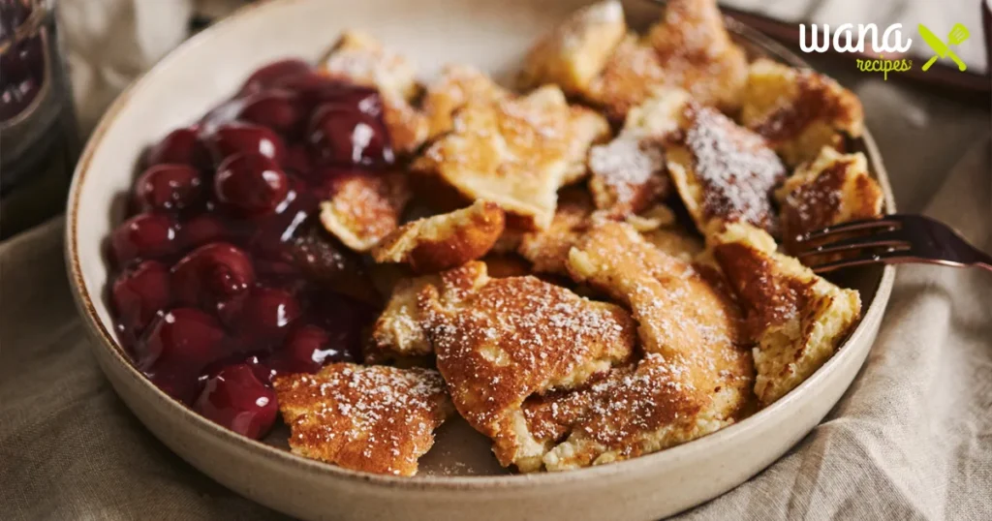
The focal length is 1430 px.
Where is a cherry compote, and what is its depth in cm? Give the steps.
Location: (248, 244)
Endpoints: (195, 408), (311, 66)
Apparent size = sqrt((311 - 195)^2 + (408 - 66)^2) = 361 px
Physical size ≈ 10.8 cm
Distance = focal length * physical size / apparent size = 1430 * 10.8 / 361 = 42.8 cm
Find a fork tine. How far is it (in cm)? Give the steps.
Location: (859, 243)
Endpoints: (795, 254), (905, 238)
Apparent size = sqrt((905 - 795)^2 + (254 - 238)^2) = 111 px
Physical size ≈ 3.2 cm
Distance = focal length * physical size / apparent size = 1430 * 3.2 / 111 = 41.2 cm
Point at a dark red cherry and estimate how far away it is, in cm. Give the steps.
Location: (179, 351)
Endpoints: (153, 382), (209, 316)
Apparent size = sqrt((209 - 153)^2 + (382 - 316)^2) = 87 px
Physical size ≈ 2.4 cm
Distance = focal length * physical size / apparent size = 1430 * 2.4 / 87 = 39.4 cm
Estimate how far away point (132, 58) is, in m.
0.542
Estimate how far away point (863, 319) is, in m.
0.393
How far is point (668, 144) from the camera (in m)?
0.452
